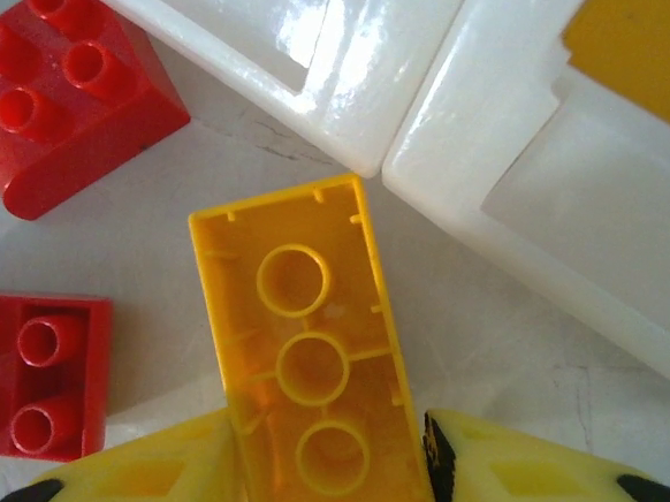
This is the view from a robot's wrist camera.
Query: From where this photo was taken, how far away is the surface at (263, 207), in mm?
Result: 80 mm.
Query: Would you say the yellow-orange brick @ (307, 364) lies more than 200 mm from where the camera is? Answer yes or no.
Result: No.
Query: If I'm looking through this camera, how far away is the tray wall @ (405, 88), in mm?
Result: 58 mm.
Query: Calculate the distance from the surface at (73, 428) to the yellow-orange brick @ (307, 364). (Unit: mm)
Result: 48 mm.
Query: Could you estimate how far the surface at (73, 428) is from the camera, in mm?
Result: 86 mm.
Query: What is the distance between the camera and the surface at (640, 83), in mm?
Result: 82 mm.
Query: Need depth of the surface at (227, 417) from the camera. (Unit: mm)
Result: 84 mm.
